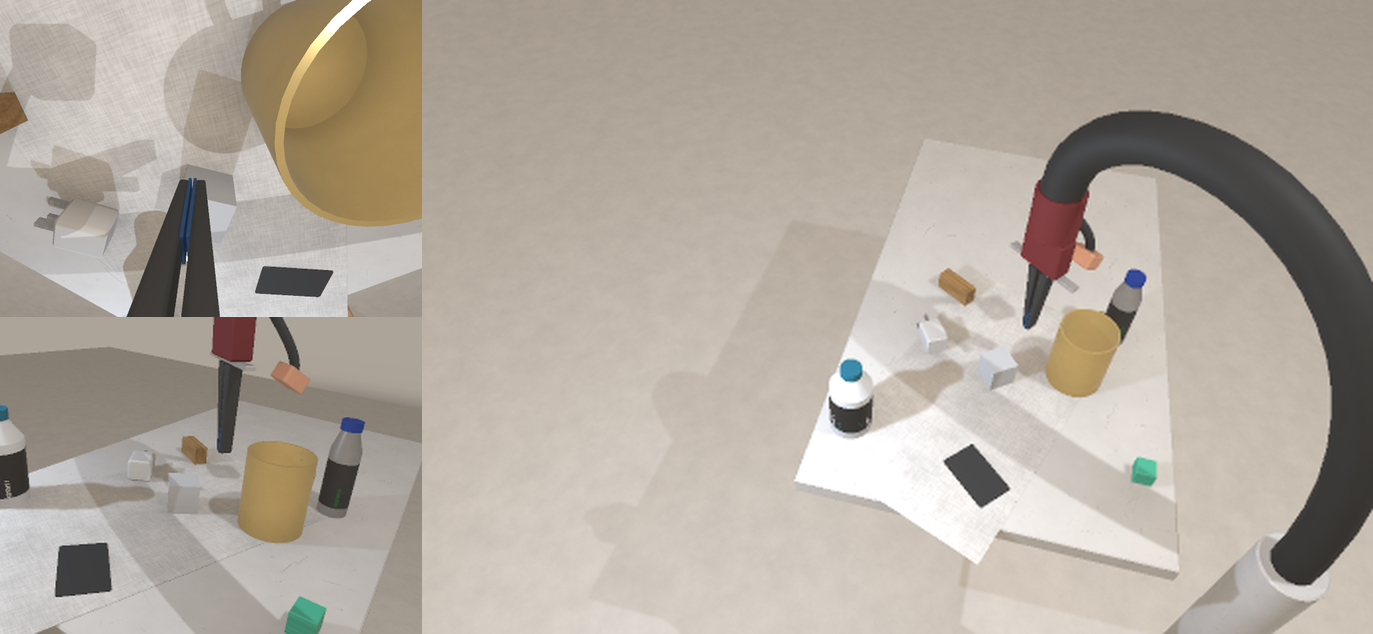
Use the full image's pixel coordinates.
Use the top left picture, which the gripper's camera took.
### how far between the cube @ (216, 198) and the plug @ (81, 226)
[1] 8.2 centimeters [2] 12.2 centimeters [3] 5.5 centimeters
[2] 12.2 centimeters

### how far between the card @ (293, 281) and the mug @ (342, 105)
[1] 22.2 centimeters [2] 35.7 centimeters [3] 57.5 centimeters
[1] 22.2 centimeters

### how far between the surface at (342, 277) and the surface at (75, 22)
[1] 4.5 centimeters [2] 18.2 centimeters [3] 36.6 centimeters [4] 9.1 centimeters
[3] 36.6 centimeters

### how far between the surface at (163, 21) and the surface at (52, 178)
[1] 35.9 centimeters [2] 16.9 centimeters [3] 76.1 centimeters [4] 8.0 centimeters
[2] 16.9 centimeters

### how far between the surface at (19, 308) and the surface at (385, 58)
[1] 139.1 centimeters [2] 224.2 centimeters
[2] 224.2 centimeters

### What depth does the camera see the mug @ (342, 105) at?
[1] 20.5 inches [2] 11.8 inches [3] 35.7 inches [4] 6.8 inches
[4] 6.8 inches

